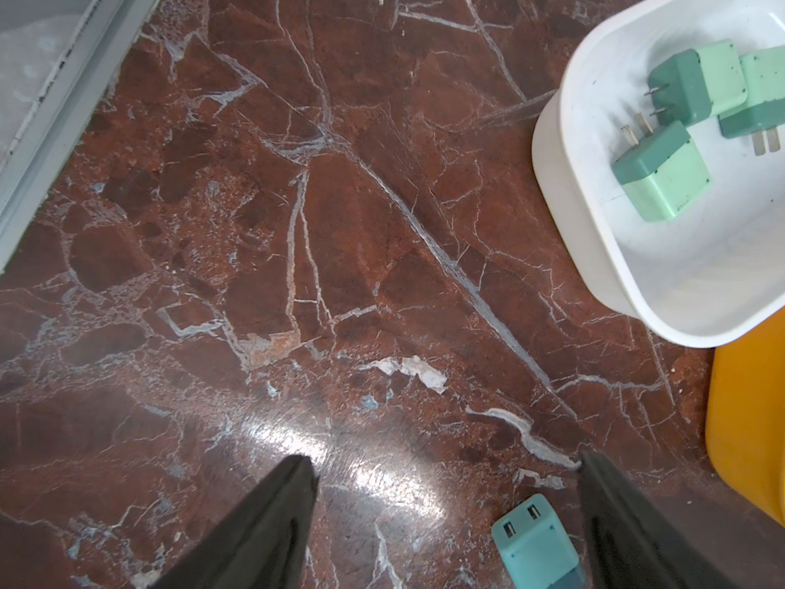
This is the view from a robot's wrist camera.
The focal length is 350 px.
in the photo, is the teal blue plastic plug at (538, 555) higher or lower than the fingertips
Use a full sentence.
In the photo, the teal blue plastic plug at (538, 555) appears lower than the fingertips.
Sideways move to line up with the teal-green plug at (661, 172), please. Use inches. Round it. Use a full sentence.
With respect to the gripper tips, the lateral displacement of the teal-green plug at (661, 172) is 5 in to the right.
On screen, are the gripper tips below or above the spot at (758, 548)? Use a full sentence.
In the photo, the gripper tips are above the spot at (758, 548).
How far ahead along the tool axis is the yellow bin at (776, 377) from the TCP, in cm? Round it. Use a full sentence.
The axial distance from the jaws to the yellow bin at (776, 377) is 9 cm.
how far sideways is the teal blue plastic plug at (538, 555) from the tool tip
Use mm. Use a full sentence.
In the left-right direction, the teal blue plastic plug at (538, 555) is displaced from the claw by 55 mm to the right.
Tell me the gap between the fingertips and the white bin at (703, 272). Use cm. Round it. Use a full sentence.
Measured from the fingertips, the white bin at (703, 272) is 23 cm away.
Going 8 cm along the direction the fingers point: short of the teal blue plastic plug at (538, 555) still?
No.
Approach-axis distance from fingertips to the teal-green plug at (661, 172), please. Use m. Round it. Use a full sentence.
The fingertips would come level with the teal-green plug at (661, 172) after a forward move of 0.15 m.
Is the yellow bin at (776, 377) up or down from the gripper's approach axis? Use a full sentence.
For pointing at the yellow bin at (776, 377), the required vertical shift in the end effector's frame is down.
